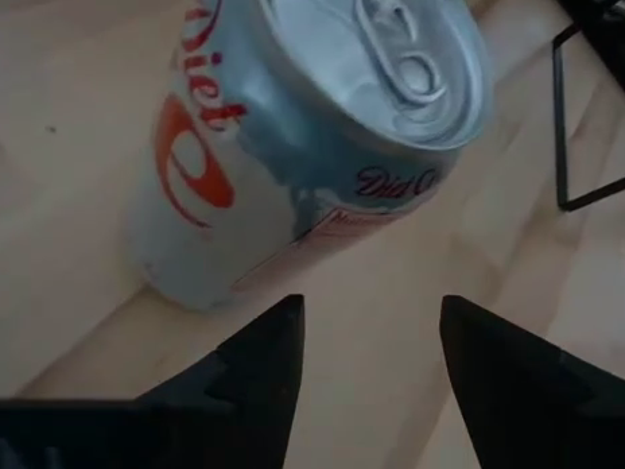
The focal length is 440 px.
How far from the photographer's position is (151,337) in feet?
0.526

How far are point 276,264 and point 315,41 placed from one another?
5.8 cm

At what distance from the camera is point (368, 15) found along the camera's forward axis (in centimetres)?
7.7

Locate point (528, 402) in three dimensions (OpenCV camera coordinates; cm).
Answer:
(3.3, 2.6, 6.4)

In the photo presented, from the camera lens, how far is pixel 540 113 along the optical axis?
1.166ft

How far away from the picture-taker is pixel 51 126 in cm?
16.8

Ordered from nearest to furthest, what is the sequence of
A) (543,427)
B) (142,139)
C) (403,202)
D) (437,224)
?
(543,427)
(403,202)
(142,139)
(437,224)

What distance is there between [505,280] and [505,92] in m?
0.164

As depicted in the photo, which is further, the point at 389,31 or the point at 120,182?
the point at 120,182

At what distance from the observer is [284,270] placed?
12.1 cm

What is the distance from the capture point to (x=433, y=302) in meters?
0.230

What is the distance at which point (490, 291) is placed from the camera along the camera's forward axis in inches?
10.05

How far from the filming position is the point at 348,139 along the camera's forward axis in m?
0.071

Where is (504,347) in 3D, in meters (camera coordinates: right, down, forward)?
(0.033, 0.020, 0.074)

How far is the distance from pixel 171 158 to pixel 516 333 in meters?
0.078

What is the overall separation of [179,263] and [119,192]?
6.1cm

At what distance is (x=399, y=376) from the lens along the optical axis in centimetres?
20.5

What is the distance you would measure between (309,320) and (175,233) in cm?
9.1

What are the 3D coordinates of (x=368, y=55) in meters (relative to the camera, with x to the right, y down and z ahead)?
(0.010, -0.030, 0.074)

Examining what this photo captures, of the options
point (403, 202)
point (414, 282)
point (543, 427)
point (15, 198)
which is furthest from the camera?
point (414, 282)

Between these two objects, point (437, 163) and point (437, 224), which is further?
point (437, 224)

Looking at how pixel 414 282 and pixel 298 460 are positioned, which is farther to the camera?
pixel 414 282

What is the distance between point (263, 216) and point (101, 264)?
97 mm
